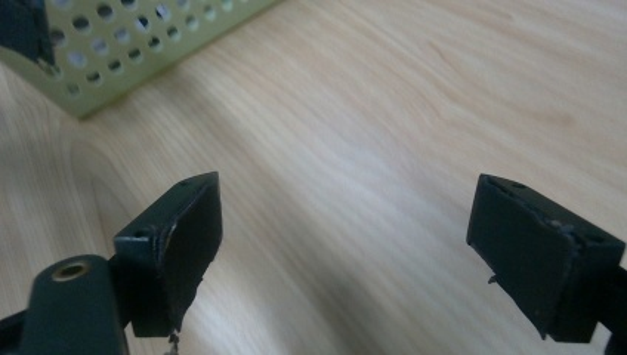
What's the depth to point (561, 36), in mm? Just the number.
211

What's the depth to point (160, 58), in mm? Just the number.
228

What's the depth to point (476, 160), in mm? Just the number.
172

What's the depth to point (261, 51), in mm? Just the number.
238

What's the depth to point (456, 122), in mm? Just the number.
186

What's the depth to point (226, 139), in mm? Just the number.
199

